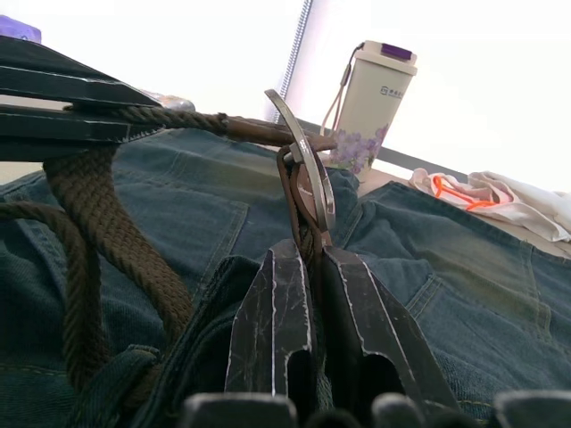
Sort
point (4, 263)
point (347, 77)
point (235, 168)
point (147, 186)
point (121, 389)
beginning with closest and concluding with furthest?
point (121, 389)
point (4, 263)
point (147, 186)
point (235, 168)
point (347, 77)

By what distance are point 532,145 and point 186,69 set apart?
79.3 centimetres

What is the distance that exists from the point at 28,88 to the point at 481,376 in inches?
9.84

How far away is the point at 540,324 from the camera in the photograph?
0.907 ft

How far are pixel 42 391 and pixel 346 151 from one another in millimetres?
446

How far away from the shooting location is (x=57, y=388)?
0.128 m

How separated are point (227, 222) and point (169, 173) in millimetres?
99

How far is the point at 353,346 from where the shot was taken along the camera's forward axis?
0.201 ft

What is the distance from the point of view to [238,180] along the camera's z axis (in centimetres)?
37.0

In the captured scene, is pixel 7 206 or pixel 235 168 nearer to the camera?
pixel 7 206

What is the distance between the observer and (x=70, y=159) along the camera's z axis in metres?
0.108

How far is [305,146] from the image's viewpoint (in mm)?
107

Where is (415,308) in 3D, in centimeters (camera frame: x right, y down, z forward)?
(8.9, 6.5, 24.1)

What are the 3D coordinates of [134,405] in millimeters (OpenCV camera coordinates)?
(-42, 52, 95)

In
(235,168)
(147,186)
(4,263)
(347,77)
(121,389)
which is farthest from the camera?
(347,77)

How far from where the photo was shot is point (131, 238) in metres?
0.114

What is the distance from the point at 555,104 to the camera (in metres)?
0.710

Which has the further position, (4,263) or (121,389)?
(4,263)

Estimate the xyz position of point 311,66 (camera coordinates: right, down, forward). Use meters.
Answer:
(0.056, -0.335, 0.786)

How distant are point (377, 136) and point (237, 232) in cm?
30.6

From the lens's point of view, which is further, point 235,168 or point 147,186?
point 235,168

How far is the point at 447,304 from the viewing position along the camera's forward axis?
0.261 meters

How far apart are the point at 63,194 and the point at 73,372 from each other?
5.7 centimetres
